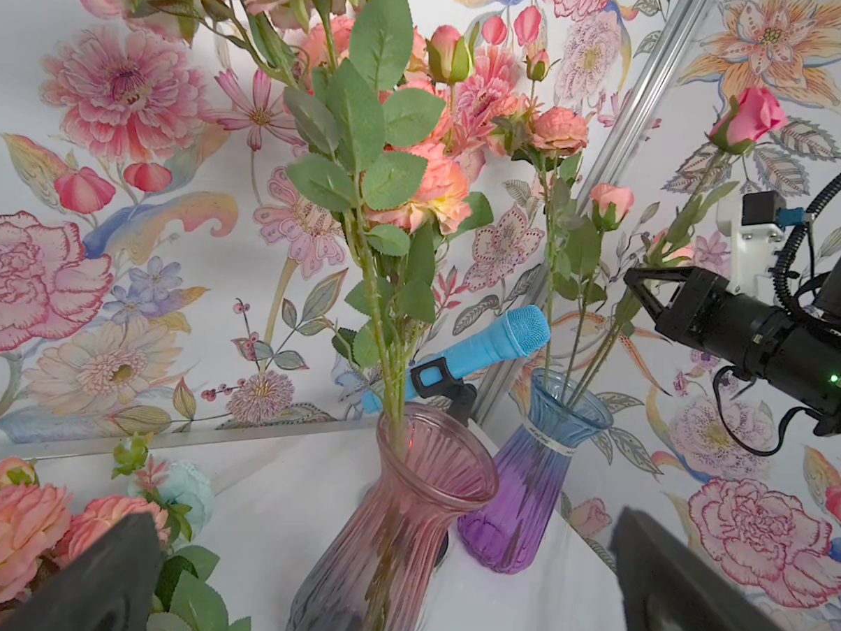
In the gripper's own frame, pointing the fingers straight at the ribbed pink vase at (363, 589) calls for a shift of 1.8 cm left and 26.7 cm down.
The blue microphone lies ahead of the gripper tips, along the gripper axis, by 33.5 cm.
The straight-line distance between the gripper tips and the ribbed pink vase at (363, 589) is 30.8 cm.
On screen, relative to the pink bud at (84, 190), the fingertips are lower.
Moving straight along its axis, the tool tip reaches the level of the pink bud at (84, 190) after 33.8 cm.
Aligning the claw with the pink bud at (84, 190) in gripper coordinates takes 26.7 cm left and 3.6 cm down.
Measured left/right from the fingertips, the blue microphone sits 13.1 cm right.
